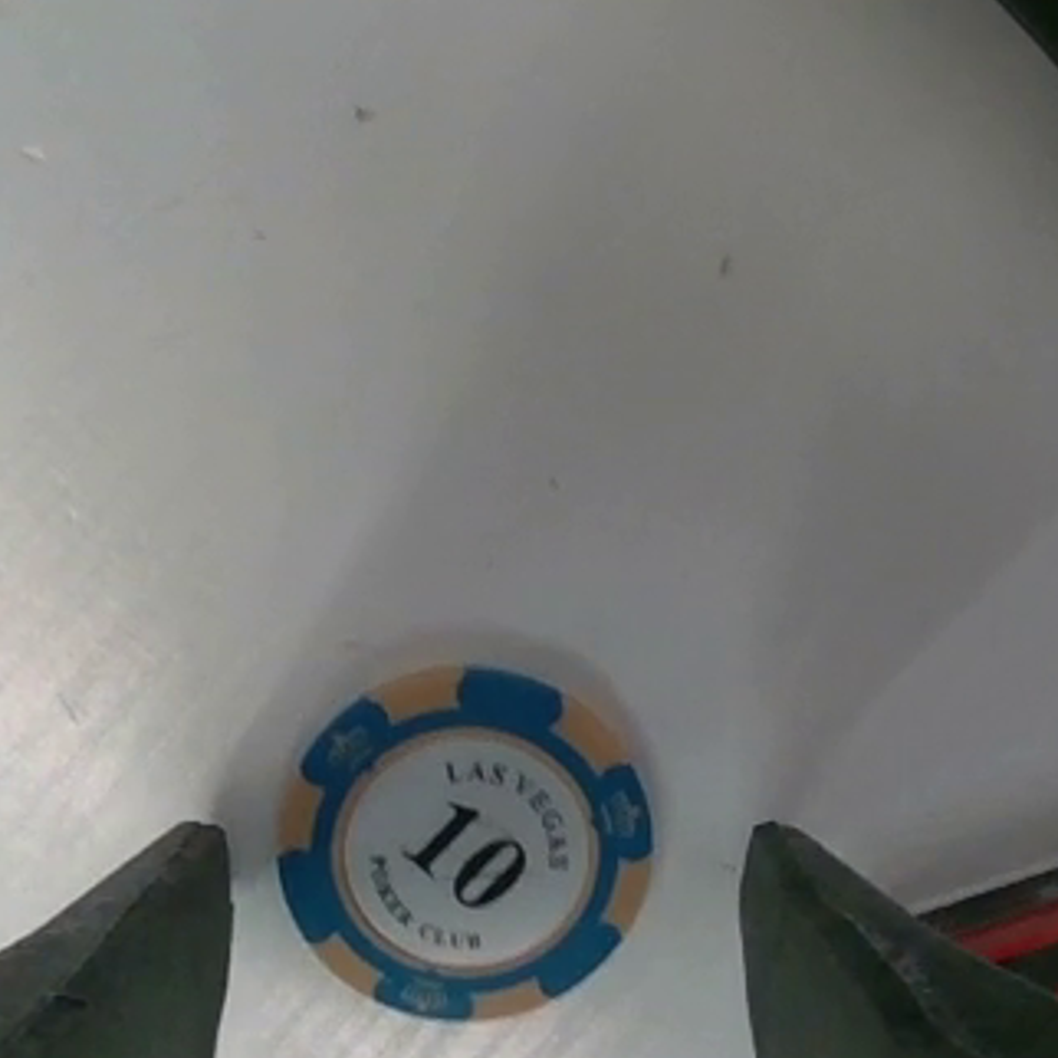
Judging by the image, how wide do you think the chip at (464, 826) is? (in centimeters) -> Something like 4.0 cm.
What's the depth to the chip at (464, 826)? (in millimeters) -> Looks like 153 mm.
